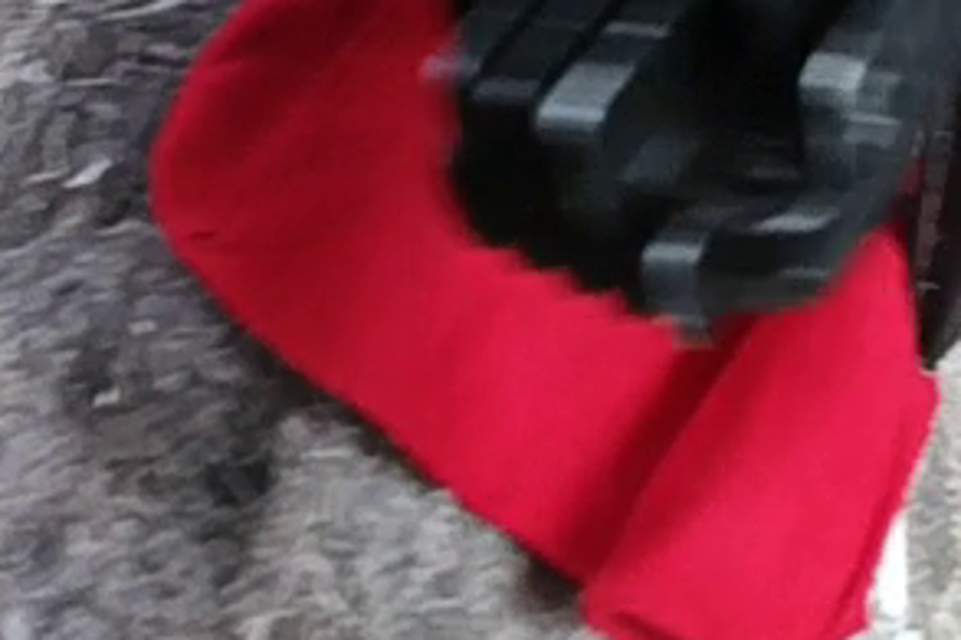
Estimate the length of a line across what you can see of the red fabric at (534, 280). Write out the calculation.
Real span: about 12.1 cm
Edge pixels: (210, 44), (883, 535)
Span in pixels = sqrt((883 - 210)^2 + (535 - 44)^2) = 833 px
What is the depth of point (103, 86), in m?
0.17
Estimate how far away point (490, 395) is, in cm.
15.6
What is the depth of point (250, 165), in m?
0.16
